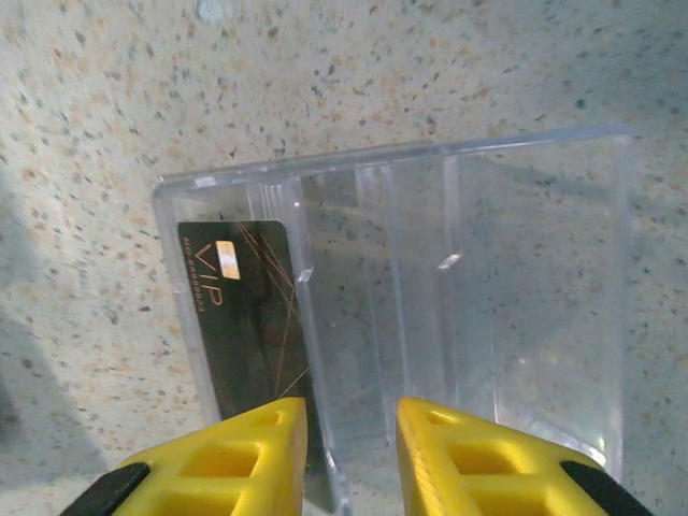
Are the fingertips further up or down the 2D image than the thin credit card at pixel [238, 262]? down
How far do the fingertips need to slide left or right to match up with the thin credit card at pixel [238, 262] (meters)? 0.031 meters to the left
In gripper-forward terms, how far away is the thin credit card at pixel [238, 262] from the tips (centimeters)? 3.5 centimeters
